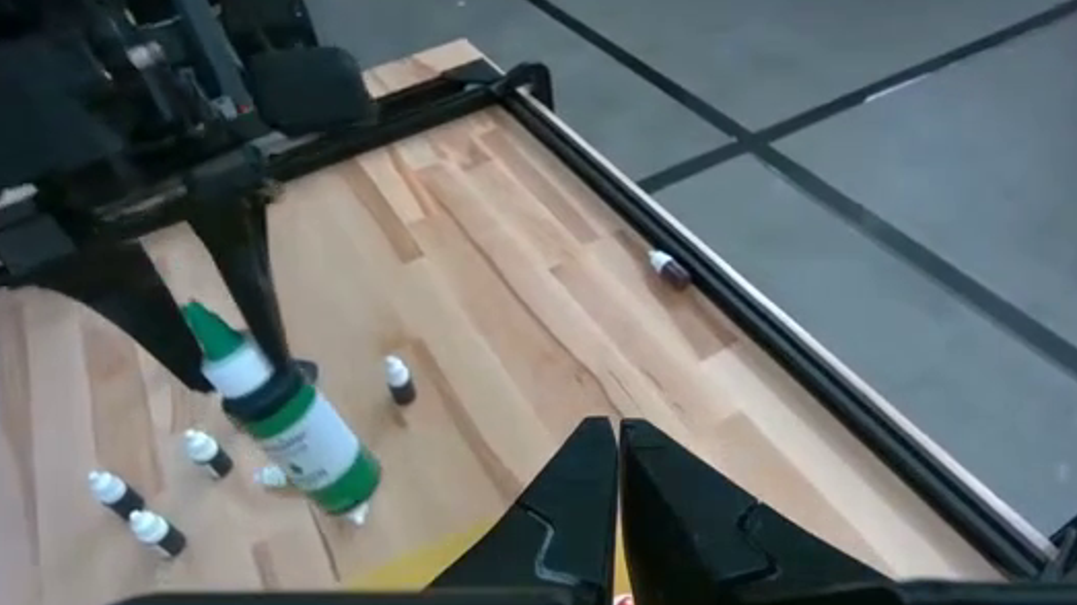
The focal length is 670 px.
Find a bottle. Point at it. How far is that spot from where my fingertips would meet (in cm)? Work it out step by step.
Where the fingertips would meet: pixel (628, 453), depth: about 10.9 cm
Bottle: pixel (274, 404), depth: about 27.6 cm
Forward = object depth - fingertip depth = 27.6 - 10.9 = 16.7 cm
Right of the fingertips: about -12.9 cm
Down from the fingertips: about 0.9 cm
Total distance = sqrt(forward^2 + right^2 + down^2) = sqrt(16.7^2 + (-12.9)^2 + 0.9^2) = 21.1 cm
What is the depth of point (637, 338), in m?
0.559
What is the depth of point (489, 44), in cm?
274.7
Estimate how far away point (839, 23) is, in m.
2.676
